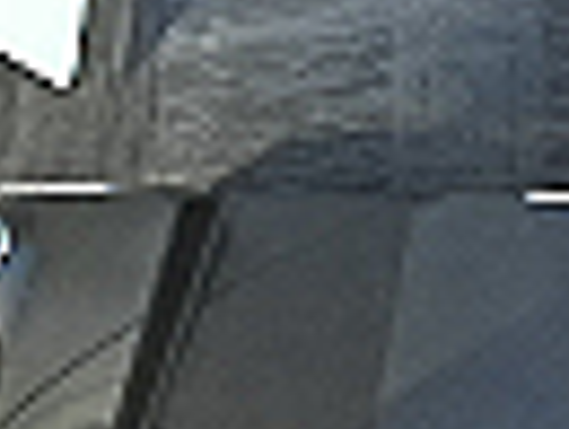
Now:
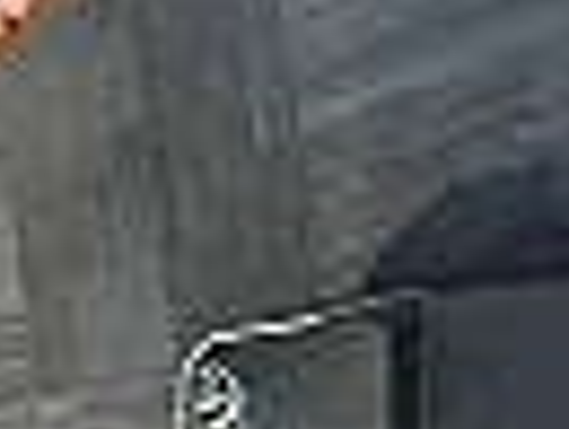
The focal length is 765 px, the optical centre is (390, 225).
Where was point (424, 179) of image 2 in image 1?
[268, 127]
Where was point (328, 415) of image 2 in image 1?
[91, 280]
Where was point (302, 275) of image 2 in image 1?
hidden
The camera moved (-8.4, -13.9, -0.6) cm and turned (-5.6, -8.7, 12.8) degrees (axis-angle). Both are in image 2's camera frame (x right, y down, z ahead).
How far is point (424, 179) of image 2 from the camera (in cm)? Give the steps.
In image 1: (268, 127)
Lens distortion: small
Corrected for the turn = (268, 127) rotated by (5.6, 8.7, -12.8) degrees = (356, 69)
Disparity in y = 69 − 179 = -110 px
Pixels from centre = 69 − 225 = -156 px
Depth = (focal length × move down − pixels from centre × move ahead) ÷ disparity = (765 × (-13.9) − (-156) × (-0.6)) ÷ (-110) = (-10633.5 − 93.6) ÷ (-110) = -10727.1 ÷ (-110) = 97.5 cm
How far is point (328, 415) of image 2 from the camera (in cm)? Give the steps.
In image 1: (91, 280)
Lens distortion: small
Corrected for the turn = (91, 280) rotated by (5.6, 8.7, -12.8) degrees = (229, 254)
Disparity in y = 254 − 415 = -161 px
Pixels from centre = 254 − 225 = 29 px
Depth = (focal length × move down − pixels from centre × move ahead) ÷ disparity = (765 × (-13.9) − 29 × (-0.6)) ÷ (-161) = (-10633.5 − (-17.4)) ÷ (-161) = -10616.1 ÷ (-161) = 65.9 cm
